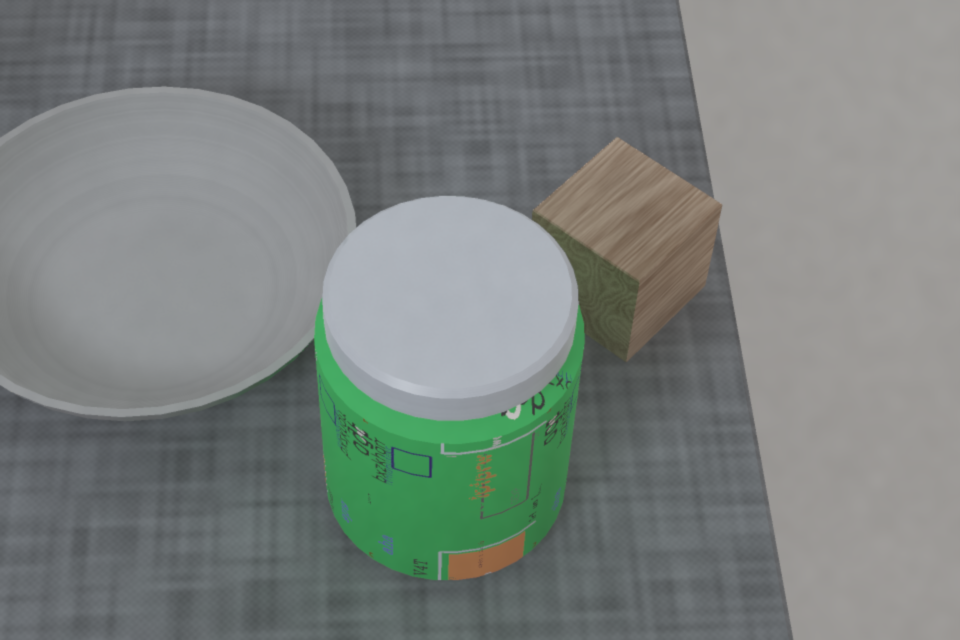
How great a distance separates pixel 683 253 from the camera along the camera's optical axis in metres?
0.595

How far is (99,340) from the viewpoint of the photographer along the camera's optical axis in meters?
0.607

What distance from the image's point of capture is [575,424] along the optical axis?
1.959 ft

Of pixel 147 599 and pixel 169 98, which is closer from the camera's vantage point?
pixel 147 599

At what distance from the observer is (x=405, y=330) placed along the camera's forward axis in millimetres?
487

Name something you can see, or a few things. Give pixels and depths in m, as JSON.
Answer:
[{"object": "bowl", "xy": [160, 251], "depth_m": 0.632}, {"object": "block", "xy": [631, 243], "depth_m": 0.586}]

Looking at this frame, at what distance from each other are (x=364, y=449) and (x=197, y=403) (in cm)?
7.7

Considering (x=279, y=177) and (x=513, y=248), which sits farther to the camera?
(x=279, y=177)

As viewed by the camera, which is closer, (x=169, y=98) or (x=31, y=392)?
(x=31, y=392)

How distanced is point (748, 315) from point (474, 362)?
0.970 metres

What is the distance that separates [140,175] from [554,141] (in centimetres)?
15.9

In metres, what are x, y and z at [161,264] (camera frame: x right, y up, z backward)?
(-0.115, 0.020, -0.628)

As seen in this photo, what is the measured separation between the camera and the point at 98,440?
0.587 meters

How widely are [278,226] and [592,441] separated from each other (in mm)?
141

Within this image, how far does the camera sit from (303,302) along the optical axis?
608 mm

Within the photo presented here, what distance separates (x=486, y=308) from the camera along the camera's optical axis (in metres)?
0.492

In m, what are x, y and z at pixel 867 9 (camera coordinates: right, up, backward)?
(0.368, 0.295, -1.648)

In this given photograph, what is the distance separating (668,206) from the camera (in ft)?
1.955
